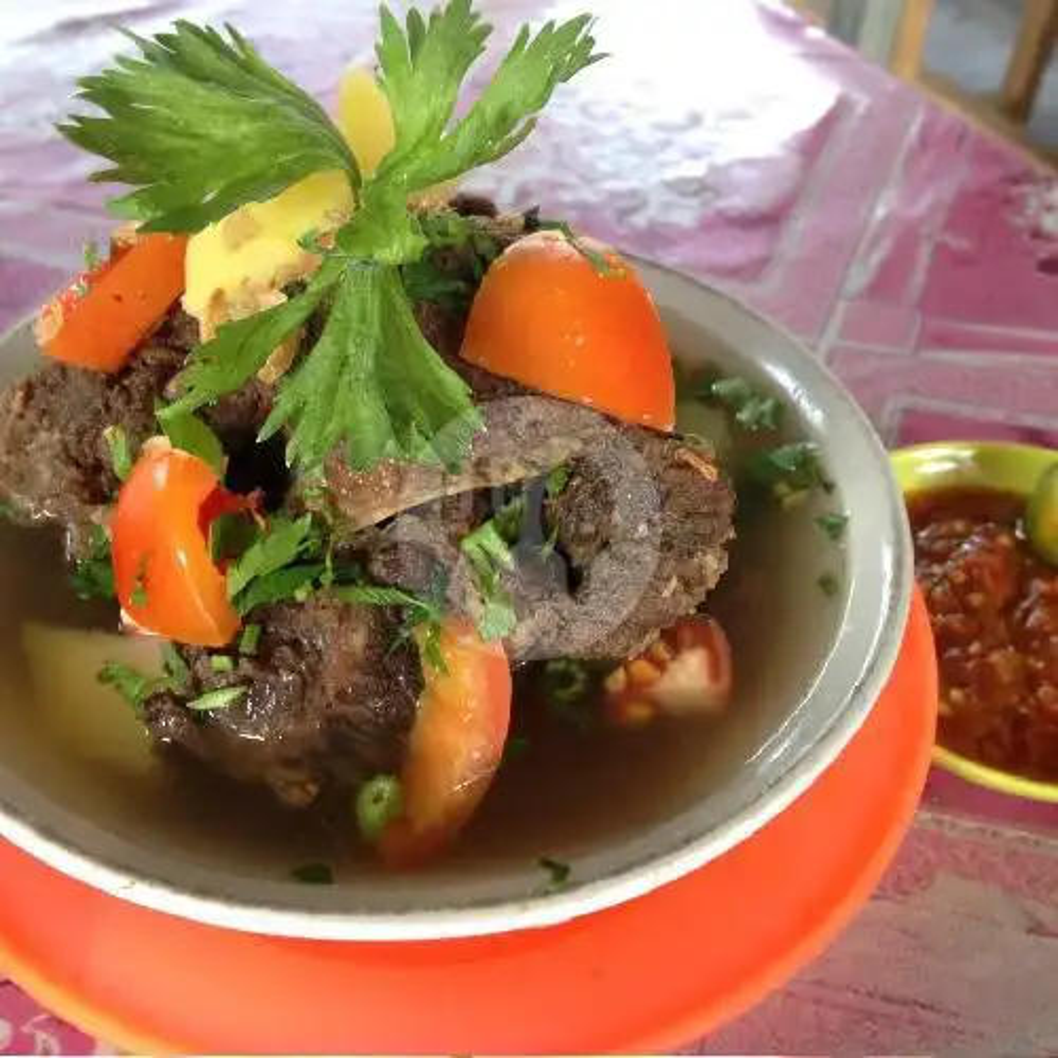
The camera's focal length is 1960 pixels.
The beef chunk seen at x=301, y=701 width? I need it in centimetres. Answer in a sentence.
A grasp on the beef chunk seen at x=301, y=701 requires a jaw opening of about 3 cm.
If you measured the beef chunk seen at x=301, y=701 with a tape, what would you get along its longest side? I need it in centimetres. Answer in a sentence.
In the real world, the longest dimension of the beef chunk seen at x=301, y=701 is about 5 cm.
How wide does the sliced potato seen at x=89, y=697 measure? I need it in centimetres. Answer in a sentence.
The true width of the sliced potato seen at x=89, y=697 is 3 cm.
How far would I have to move to get from the sliced potato seen at x=89, y=697 to the beef chunk seen at x=301, y=701 in a straight line? I need it in centimetres. Answer in a sentence.
As the crow flies, the sliced potato seen at x=89, y=697 to the beef chunk seen at x=301, y=701 is 4 cm.
Looking at this photo, what's the depth of the tomato wedge seen at x=451, y=745? I need it in centimetres. Answer in a sentence.
From the look of it, the tomato wedge seen at x=451, y=745 is 34 cm from the camera.
Work out how far the sliced potato seen at x=89, y=697 is from the camera's viewpoint. I need it in centimetres. Answer in a sentence.
In this image, the depth of the sliced potato seen at x=89, y=697 is roughly 36 cm.
